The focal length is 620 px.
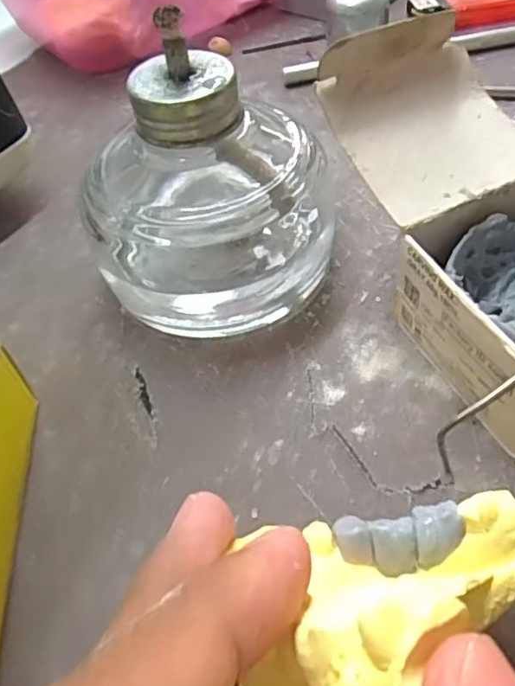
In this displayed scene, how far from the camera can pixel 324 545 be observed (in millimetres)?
129

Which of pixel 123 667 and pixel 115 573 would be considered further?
pixel 115 573

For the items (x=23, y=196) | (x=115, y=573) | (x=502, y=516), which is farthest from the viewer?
(x=23, y=196)

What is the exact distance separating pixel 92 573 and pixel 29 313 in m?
0.090

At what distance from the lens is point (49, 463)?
0.172 m

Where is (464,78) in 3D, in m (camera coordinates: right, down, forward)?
(0.063, -0.081, 0.178)

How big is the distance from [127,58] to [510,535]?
27.7 centimetres

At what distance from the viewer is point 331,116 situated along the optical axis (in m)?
0.169

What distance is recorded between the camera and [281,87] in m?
0.276

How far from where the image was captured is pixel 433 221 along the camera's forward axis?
159 millimetres

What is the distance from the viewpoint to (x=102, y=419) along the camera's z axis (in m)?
0.177

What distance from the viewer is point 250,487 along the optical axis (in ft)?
0.522

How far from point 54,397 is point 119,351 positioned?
2.2 cm

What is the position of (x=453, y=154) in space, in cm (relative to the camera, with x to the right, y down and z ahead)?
(5.6, -5.3, 16.8)

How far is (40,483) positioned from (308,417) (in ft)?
0.232

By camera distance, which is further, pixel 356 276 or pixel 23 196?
pixel 23 196

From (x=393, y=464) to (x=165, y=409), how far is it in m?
0.063

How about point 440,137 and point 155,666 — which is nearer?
point 155,666

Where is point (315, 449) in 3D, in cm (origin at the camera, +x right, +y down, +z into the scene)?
(1.5, 2.7, 16.3)

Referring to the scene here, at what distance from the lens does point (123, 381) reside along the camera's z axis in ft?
0.605

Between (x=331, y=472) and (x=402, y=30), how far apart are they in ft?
0.402

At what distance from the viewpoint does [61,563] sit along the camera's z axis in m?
0.155

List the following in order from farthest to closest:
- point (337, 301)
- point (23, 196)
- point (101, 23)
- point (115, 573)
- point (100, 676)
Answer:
1. point (101, 23)
2. point (23, 196)
3. point (337, 301)
4. point (115, 573)
5. point (100, 676)
